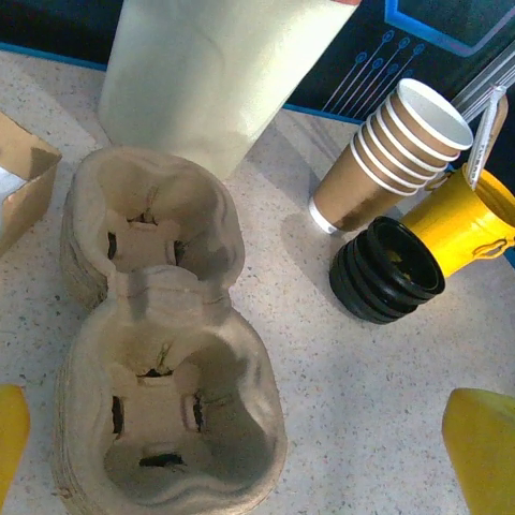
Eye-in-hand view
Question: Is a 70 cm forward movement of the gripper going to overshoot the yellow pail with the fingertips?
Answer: yes

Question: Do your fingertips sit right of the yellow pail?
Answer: no

